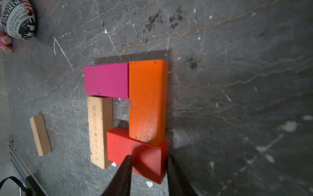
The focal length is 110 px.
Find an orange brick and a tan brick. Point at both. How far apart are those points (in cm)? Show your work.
Orange brick: pixel (146, 101), depth: about 8.4 cm
Tan brick: pixel (100, 130), depth: about 11.6 cm
Offset across the image: about 5.8 cm
Depth offset = 11.6 - 8.4 = 3.2 cm
Distance = sqrt(offset across the image^2 + depth offset^2) = sqrt(5.8^2 + 3.2^2) = 6.6 cm
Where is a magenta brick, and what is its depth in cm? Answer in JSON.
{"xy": [106, 80], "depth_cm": 10.2}
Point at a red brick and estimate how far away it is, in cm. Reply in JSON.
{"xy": [118, 143], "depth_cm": 10.3}
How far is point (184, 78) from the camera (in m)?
0.083
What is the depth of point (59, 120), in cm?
19.2
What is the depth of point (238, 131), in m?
0.070
